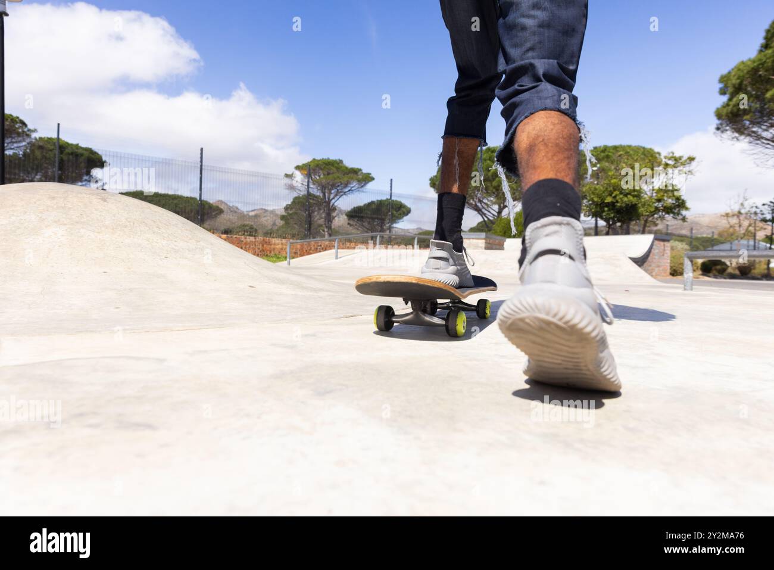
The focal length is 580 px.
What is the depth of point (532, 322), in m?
0.792
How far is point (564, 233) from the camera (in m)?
0.891
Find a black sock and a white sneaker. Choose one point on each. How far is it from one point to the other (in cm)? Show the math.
Black sock: at (549, 203), depth: about 91.8 cm
White sneaker: at (559, 311), depth: about 77.8 cm
Difference across the image: about 16.4 cm
Depth difference = 91.8 - 77.8 = 14.0 cm
Distance = sqrt(difference across the image^2 + depth difference^2) = sqrt(16.4^2 + 14.0^2) = 21.6 cm
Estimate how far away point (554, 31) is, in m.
1.049
